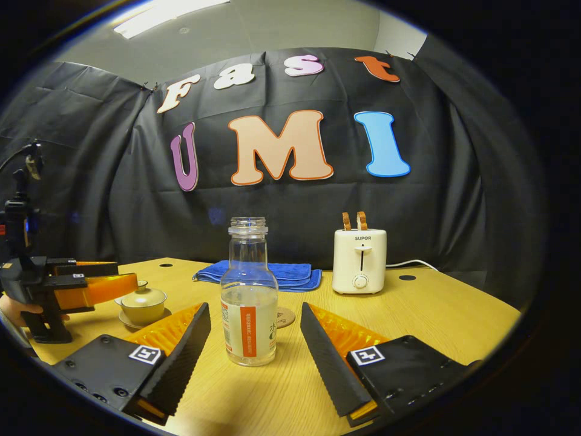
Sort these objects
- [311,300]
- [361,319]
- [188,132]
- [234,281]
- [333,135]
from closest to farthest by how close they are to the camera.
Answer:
1. [234,281]
2. [361,319]
3. [311,300]
4. [333,135]
5. [188,132]

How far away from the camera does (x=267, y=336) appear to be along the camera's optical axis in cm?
16.5

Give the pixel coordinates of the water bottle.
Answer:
[249, 297]

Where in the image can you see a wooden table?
(435,315)

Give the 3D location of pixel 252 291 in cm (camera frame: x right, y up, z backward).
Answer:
(-3.2, -7.5, -16.0)

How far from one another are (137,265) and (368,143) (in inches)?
42.66

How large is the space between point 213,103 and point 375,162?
2.669 ft

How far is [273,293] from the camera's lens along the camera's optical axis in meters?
0.17

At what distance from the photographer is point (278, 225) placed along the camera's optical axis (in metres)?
0.71

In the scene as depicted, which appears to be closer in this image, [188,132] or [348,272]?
[348,272]

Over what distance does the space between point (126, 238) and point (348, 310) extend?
42.78 inches

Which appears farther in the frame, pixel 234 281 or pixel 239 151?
pixel 239 151

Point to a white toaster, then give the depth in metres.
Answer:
[359,260], 0.419 metres

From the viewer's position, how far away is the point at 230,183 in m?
0.74

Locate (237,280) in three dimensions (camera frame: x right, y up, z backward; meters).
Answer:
(-0.046, -0.064, -0.161)

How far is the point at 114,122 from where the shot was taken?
64.9 centimetres

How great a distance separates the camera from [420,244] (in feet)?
2.01

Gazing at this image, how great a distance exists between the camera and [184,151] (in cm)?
76.6

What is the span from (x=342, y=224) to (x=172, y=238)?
755mm

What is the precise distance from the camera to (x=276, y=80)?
28.44 inches
